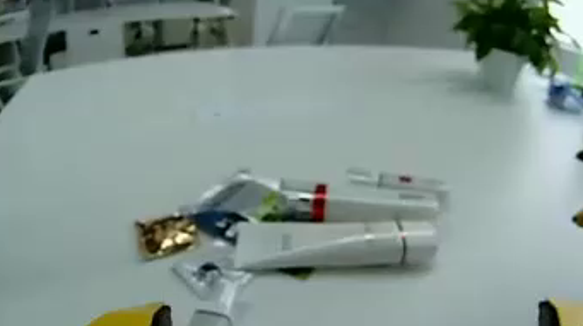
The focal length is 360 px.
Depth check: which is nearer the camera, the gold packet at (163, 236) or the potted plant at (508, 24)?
gold packet

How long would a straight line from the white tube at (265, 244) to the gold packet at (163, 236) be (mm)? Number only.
108

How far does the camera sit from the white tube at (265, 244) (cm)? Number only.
32

